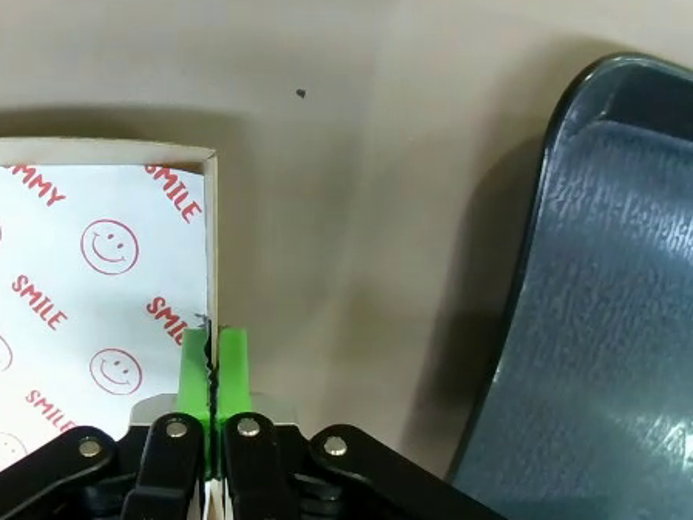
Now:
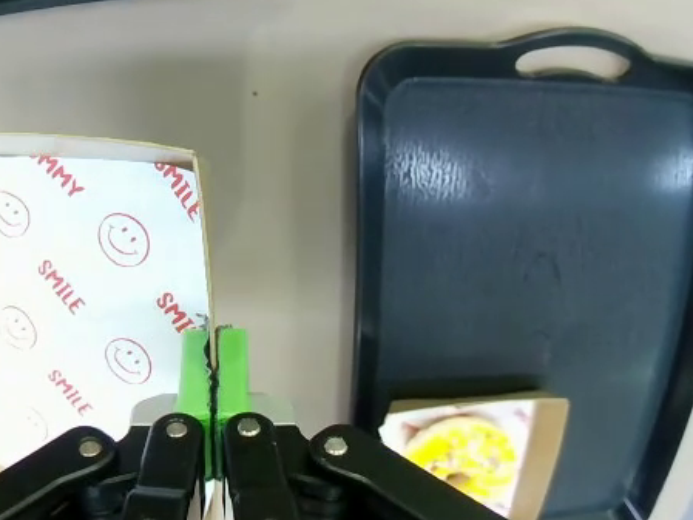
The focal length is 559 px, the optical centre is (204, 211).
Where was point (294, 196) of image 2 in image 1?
[347, 315]
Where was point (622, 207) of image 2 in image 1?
out of view
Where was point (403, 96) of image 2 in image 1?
[590, 151]
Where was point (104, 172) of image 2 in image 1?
moved
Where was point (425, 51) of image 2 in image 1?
[665, 80]
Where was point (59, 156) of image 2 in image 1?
moved
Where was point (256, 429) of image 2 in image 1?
on the gripper
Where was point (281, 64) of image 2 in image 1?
[373, 37]
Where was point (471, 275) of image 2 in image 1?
[594, 455]
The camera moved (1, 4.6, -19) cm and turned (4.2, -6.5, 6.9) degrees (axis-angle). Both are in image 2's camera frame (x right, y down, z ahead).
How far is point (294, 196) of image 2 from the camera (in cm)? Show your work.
Match in image 1: (347, 315)
Lens distortion: small
With the camera's turn undone = (347, 315) rotated by (-4.2, 6.5, -6.9) degrees = (435, 340)
Parallax in y = 340 - 196 = 144 px
Pixels from centre = 340 - 211 = 129 px
Depth = (focal length * move down - pixels from centre * move ahead) / parallax = (559 * 4.6 - 129 * (-19)) / 144 = (2571.4 - (-2451)) / 144 = 5022.4 / 144 = 34.9 cm
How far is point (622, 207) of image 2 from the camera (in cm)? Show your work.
Match in image 1: out of view, so can't triangulate
Depth by eye ≈ 30.3 cm
